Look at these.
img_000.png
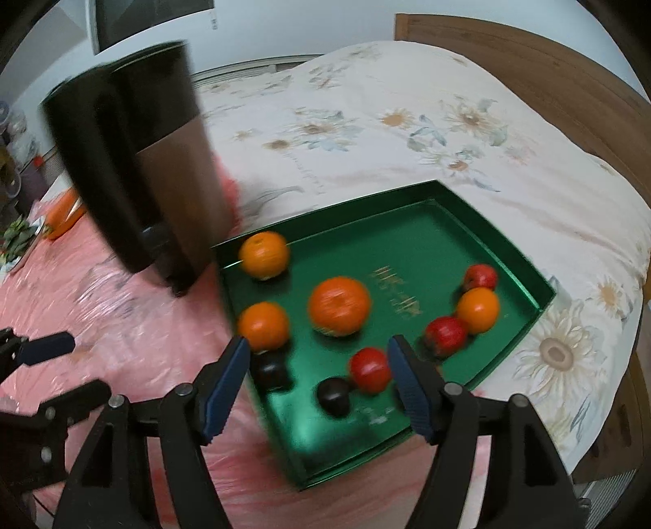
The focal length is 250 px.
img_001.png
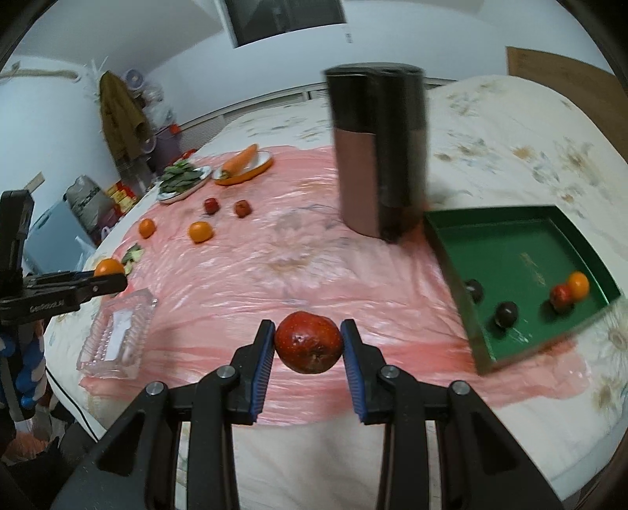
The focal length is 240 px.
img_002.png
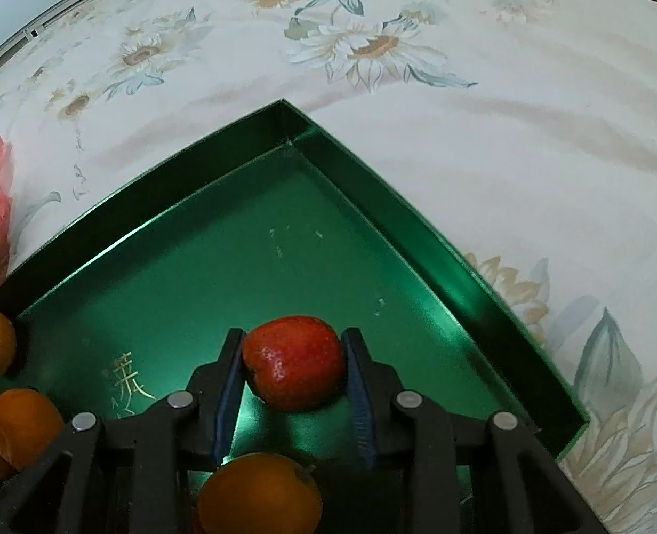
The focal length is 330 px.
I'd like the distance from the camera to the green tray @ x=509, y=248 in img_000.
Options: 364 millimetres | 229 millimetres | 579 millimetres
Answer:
229 millimetres
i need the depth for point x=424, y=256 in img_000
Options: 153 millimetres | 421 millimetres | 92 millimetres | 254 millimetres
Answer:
254 millimetres
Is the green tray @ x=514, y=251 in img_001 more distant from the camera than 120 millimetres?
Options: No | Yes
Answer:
Yes
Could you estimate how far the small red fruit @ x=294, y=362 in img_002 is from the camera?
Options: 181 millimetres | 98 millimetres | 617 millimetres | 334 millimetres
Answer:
98 millimetres
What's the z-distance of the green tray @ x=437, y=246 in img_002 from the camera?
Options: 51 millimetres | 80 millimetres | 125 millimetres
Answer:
125 millimetres
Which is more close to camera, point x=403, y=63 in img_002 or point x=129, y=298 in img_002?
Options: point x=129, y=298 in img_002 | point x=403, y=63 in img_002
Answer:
point x=129, y=298 in img_002
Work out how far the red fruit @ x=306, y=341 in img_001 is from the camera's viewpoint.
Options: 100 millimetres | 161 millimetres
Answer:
100 millimetres
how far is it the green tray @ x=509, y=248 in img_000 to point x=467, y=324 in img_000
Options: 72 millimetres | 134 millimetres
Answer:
134 millimetres
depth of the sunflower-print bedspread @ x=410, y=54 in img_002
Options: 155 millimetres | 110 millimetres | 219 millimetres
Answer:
219 millimetres
